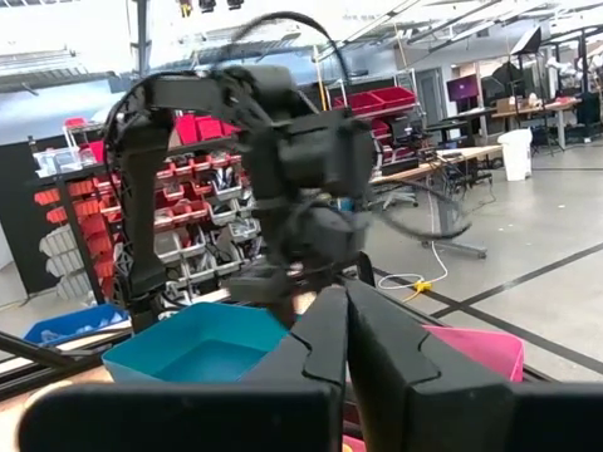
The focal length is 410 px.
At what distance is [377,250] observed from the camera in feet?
11.640

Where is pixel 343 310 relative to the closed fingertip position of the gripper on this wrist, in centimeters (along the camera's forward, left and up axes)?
(-2.4, 0.2, 0.2)

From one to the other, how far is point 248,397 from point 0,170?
4.456 metres

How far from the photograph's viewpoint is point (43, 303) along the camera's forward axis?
3.545 metres

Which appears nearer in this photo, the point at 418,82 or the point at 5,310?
the point at 5,310

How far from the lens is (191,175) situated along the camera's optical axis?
7.733 ft

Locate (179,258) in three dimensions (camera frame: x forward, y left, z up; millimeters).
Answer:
(2248, 676, -177)

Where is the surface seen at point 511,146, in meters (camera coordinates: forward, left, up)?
(4.566, -2.371, 0.899)

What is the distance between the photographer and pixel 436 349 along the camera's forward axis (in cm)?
6.7

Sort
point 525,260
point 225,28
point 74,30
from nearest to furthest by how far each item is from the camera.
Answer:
point 525,260, point 74,30, point 225,28

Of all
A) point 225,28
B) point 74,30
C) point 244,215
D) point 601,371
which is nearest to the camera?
point 601,371

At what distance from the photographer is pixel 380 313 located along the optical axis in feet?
0.272

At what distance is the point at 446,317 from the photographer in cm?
224.9

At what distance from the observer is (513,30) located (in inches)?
208.54

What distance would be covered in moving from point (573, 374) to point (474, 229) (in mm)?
2005

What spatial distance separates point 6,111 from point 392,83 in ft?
15.135

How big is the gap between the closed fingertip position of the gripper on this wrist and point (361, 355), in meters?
0.026

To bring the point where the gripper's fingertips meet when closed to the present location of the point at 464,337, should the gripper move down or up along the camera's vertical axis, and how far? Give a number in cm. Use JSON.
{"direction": "down", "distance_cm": 10.0}

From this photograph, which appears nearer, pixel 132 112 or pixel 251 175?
pixel 251 175

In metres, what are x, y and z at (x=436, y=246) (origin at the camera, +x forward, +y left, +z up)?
(3.288, -1.092, -0.168)

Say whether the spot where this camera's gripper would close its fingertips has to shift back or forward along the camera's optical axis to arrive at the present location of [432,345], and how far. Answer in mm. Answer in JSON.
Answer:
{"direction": "back", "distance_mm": 40}

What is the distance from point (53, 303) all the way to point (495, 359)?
12.764 feet

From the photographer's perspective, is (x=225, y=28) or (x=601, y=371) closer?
(x=601, y=371)

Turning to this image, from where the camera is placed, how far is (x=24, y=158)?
3649 millimetres

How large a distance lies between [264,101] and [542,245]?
3039 millimetres

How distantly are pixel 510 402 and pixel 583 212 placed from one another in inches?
157.23

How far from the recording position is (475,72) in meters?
5.228
